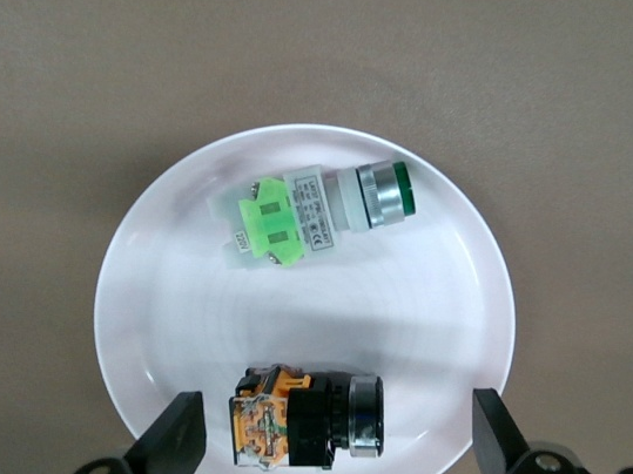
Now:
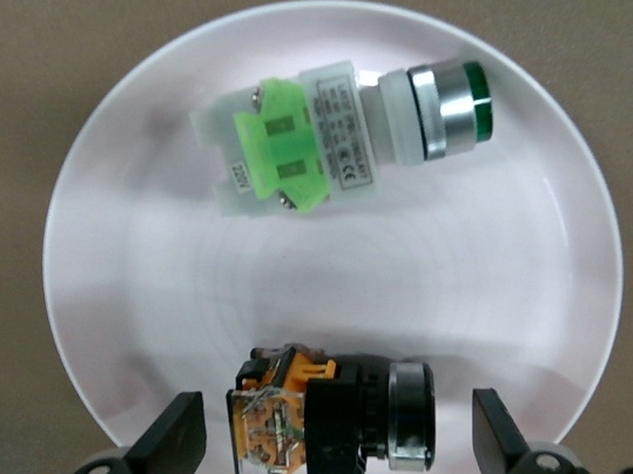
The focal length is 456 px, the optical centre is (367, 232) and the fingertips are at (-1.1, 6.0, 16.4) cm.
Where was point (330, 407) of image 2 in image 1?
[306, 409]
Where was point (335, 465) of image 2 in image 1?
[310, 453]
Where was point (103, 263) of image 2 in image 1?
[135, 300]
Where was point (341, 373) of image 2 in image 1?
[314, 384]
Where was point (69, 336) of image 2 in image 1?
[108, 353]
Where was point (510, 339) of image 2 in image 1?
[442, 355]
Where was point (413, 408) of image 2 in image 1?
[367, 409]
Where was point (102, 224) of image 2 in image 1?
[137, 273]
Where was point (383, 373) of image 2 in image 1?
[346, 384]
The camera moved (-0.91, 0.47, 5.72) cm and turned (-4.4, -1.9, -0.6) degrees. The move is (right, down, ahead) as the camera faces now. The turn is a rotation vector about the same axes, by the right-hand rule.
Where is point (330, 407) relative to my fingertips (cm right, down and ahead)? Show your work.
In image 1: (306, 409)
Lens distortion: small
Without the rotation = (306, 409) rotated by (4.4, 1.9, 0.6) degrees = (321, 369)
Shift in y = 369 - 407 = -38 px
Pixels from centre = 369 - 232 = 137 px
Depth = (focal length * move down - pixels from centre * move ahead) / shift = (456 * 0.47 - 137 * 5.72) / (-38) = (214.32 - 783.64) / (-38) = -569.32 / (-38) = 15.0 cm
Right of the camera = (x - centre x) * depth / focal length = (330 - 367) * 15.0 / 456 = -1.2 cm
Down from the camera = (y - centre y) * depth / focal length = (407 - 232) * 15.0 / 456 = 5.8 cm
From the fingertips = (right, down, depth) - fingertips = (-1.2, 5.8, 15.0) - (-1.1, 6.0, 16.4) = (-0.1, -0.2, -1.4) cm
Is that point where the fingertips would close? yes
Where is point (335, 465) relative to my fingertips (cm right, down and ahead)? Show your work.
In image 1: (310, 453)
Lens distortion: small
Without the rotation = (310, 453) rotated by (4.4, 1.9, 0.6) degrees = (325, 410)
Shift in y = 410 - 465 = -55 px
Pixels from centre = 410 - 232 = 178 px
Depth = (focal length * move down - pixels from centre * move ahead) / shift = (456 * 0.47 - 178 * 5.72) / (-55) = (214.32 - 1018.16) / (-55) = -803.84 / (-55) = 14.6 cm
Right of the camera = (x - centre x) * depth / focal length = (335 - 367) * 14.6 / 456 = -1.0 cm
Down from the camera = (y - centre y) * depth / focal length = (465 - 232) * 14.6 / 456 = 7.5 cm
From the fingertips = (right, down, depth) - fingertips = (-1.0, 7.5, 14.6) - (-1.1, 6.0, 16.4) = (0.1, 1.5, -1.8) cm
Is that point where the fingertips would close? maybe
